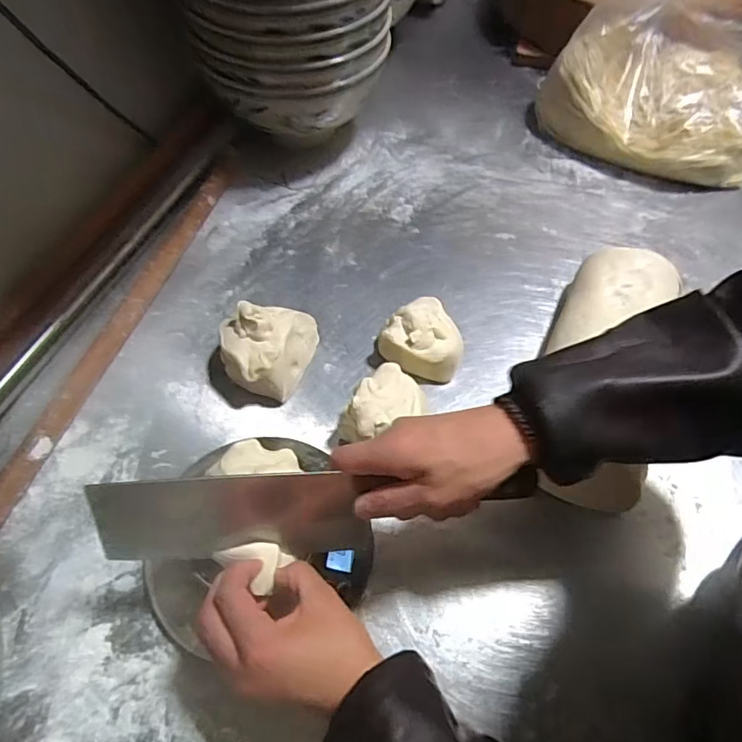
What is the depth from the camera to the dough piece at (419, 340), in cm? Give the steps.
Opposite edges: (386, 320), (460, 363)
Real size parallel to the image plane: about 9.1 cm
Size in the image = sqrt((460 - 386)^2 + (363 - 320)^2) = 86 px
Focal length: about 550 px
Depth = focal length * real size / size in the image = 550 * 9.1 / 86 = 58.2 cm
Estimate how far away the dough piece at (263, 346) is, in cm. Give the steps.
Opposite edges: (219, 329), (312, 360)
Real size parallel to the image plane: about 10.1 cm
Size in the image = sqrt((312 - 219)^2 + (360 - 329)^2) = 98 px
Depth = focal length * real size / size in the image = 550 * 10.1 / 98 = 56.7 cm
